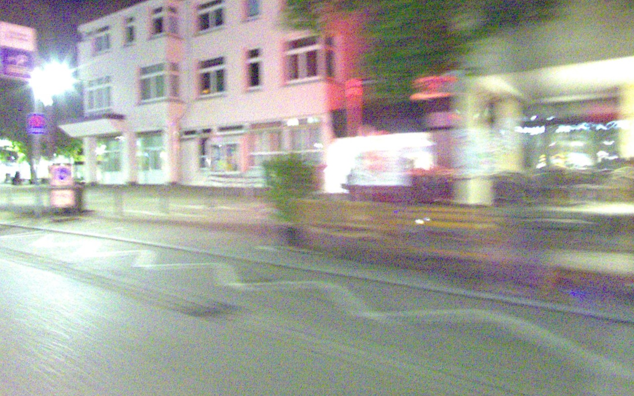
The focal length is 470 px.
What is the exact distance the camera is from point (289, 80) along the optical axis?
24.1 metres

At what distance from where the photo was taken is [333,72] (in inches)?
939

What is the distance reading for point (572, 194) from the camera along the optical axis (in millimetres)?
12900

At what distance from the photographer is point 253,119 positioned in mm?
24878

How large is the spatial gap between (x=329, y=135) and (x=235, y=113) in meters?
6.10

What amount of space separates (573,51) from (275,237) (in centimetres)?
693

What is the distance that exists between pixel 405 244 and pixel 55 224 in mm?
9975

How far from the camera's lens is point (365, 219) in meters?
7.25

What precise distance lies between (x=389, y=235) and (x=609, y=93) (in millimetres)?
10705

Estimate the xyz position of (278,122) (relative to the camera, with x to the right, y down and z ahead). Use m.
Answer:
(-2.03, -3.85, 24.37)

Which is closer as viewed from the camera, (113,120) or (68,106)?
(113,120)

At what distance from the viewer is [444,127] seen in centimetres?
1727

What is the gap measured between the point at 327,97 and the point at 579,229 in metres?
14.7

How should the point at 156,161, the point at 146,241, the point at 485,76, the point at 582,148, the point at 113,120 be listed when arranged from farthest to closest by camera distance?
the point at 156,161 > the point at 113,120 > the point at 582,148 > the point at 485,76 > the point at 146,241

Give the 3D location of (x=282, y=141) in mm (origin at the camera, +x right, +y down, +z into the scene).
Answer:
(-1923, -2963, 24908)

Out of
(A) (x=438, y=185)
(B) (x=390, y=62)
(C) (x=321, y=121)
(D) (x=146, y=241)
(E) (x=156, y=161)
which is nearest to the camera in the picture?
(B) (x=390, y=62)

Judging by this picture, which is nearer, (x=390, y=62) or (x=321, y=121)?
(x=390, y=62)

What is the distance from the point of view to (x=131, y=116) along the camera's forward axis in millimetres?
28519

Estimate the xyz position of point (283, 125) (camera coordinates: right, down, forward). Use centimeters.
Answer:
(-176, -368, 2419)

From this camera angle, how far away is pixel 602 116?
48.1 ft

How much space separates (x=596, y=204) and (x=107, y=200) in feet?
62.5

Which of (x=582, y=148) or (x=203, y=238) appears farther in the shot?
(x=582, y=148)

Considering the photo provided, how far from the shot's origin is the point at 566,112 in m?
15.3
